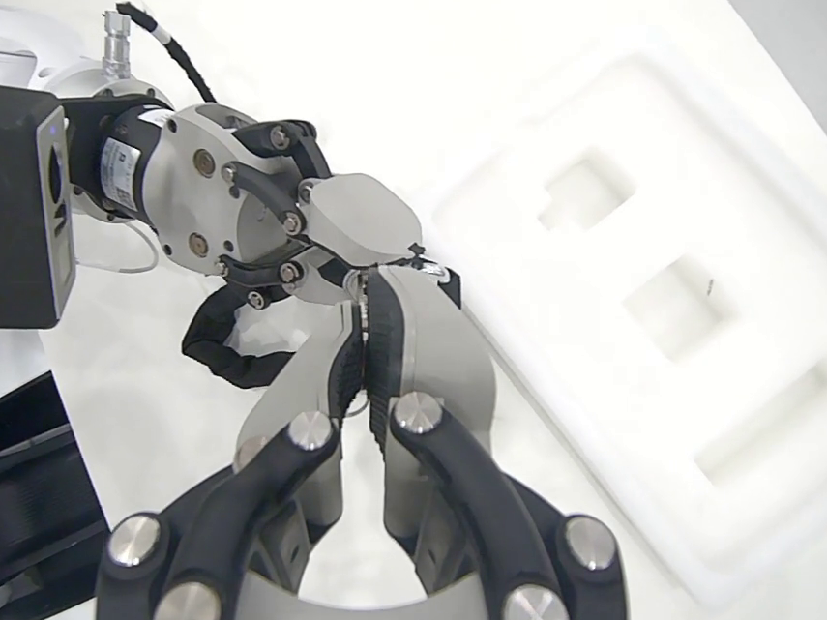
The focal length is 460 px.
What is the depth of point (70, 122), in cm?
19.4
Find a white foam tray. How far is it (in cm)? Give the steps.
Position in the image: (671, 292)
Edges: (549, 419), (821, 195)
Size in the image = √((821 - 549)² + (419 - 195)²) = 352 px
Physical size ≈ 20.7 cm
Distance = focal length × physical size / size in the image = 460 × 20.7 / 352 = 27.1 cm
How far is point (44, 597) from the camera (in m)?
0.643
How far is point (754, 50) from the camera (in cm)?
29.3
